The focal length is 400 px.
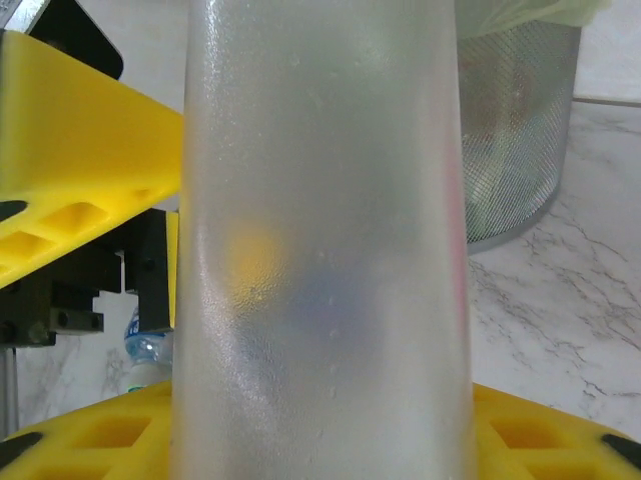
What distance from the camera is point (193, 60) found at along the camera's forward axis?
0.222 feet

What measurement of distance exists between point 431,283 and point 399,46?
0.039 m

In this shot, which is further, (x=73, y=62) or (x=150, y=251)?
(x=150, y=251)

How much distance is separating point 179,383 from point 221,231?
2.5 centimetres

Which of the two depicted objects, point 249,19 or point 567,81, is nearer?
point 249,19

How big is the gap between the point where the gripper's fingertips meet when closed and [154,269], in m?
0.129

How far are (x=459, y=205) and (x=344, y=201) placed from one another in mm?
21

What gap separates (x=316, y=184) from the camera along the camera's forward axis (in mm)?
61

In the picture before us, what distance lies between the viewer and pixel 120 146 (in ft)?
0.249

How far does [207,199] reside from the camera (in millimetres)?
63

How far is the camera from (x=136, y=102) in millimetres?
81

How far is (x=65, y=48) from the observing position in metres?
0.150

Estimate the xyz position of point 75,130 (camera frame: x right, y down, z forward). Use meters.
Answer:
(-0.044, -0.021, 0.071)

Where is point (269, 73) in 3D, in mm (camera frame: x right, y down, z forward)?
(-8, -28, 64)

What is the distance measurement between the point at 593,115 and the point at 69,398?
0.653m

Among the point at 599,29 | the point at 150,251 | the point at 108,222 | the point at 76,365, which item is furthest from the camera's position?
the point at 76,365

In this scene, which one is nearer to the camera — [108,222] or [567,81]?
[108,222]

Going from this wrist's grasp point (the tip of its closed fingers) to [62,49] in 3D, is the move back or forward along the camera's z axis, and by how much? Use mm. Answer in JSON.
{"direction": "forward", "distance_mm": 56}

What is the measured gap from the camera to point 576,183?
376 millimetres

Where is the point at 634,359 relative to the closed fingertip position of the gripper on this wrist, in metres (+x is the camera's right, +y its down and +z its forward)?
(0.204, 0.040, 0.161)

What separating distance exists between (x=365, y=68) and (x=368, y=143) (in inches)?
0.50

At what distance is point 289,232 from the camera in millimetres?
60

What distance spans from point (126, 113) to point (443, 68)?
0.061 metres

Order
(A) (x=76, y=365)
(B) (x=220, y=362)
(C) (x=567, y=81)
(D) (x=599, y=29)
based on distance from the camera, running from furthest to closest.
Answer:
1. (A) (x=76, y=365)
2. (D) (x=599, y=29)
3. (C) (x=567, y=81)
4. (B) (x=220, y=362)

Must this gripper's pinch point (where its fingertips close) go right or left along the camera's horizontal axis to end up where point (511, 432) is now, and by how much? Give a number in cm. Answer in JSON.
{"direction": "right", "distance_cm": 3.4}

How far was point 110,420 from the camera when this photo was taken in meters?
0.070

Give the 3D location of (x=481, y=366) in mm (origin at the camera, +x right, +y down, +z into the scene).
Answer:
(118, 90, 287)
